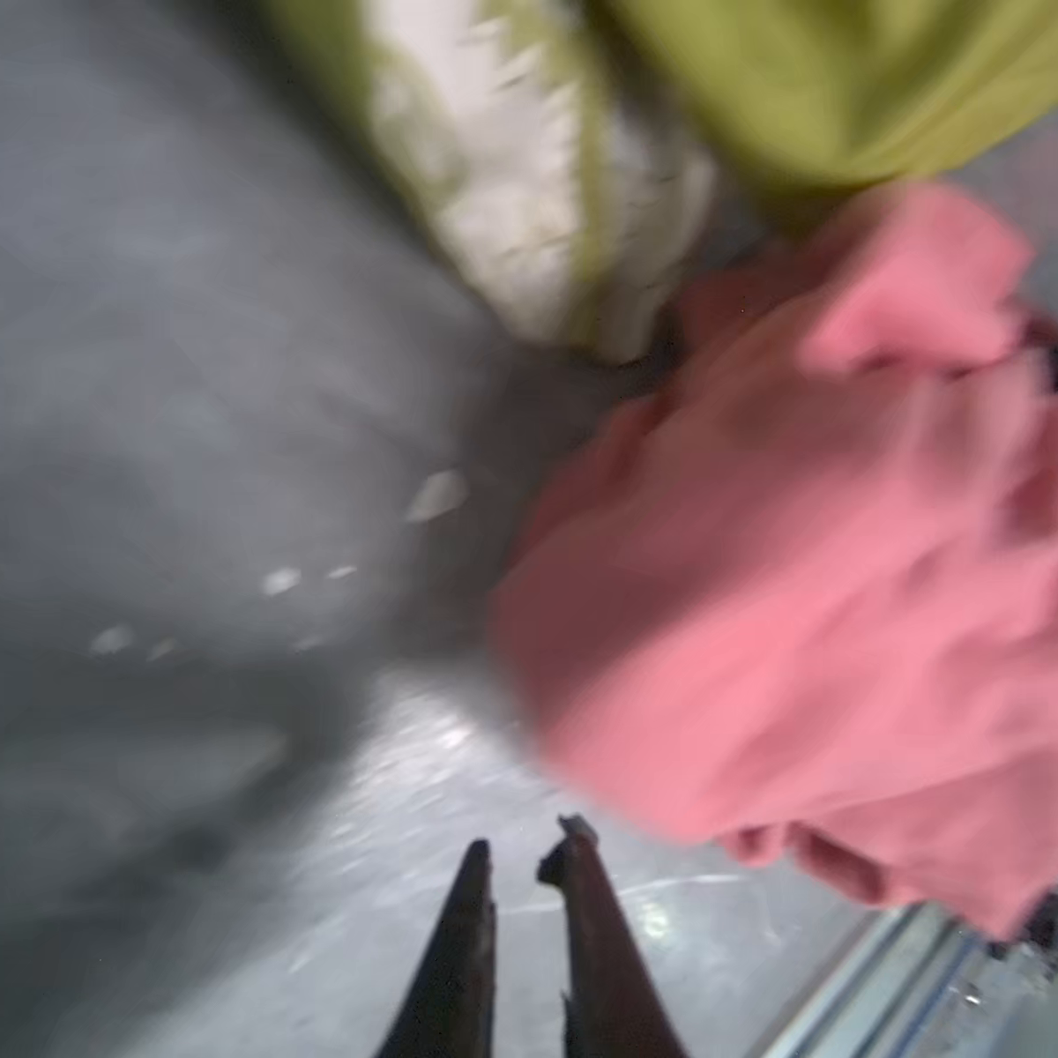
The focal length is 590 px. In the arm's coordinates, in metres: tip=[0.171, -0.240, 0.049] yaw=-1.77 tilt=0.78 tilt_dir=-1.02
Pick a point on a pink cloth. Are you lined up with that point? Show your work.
Pink cloth: pixel (853, 597)
Spot straight below the gripper: (421, 795)
Error right in the image: about 0.051 m
Error up in the image: about 0.041 m
Image right, in the arm's axes = (cos(yaw), sin(yaw)) = (cos(-1.77), sin(-1.77)) = (-0.198, -0.980)
Image up, in the arm's axes = (-sin(yaw), cos(yaw)) = (0.980, -0.198)
Move = error right * image right + error up * image up = 0.051 * (-0.198, -0.980) + 0.041 * (0.980, -0.198) = (0.030, -0.058) m
Goal = tip + move = (0.171, -0.240) + (0.030, -0.058) = (0.201, -0.298) m
Length of the move = sqrt(0.030^2 + (-0.058)^2) = 0.065 m
Lined up (within 0.02 m)? 0.065 >= 0.02, so no
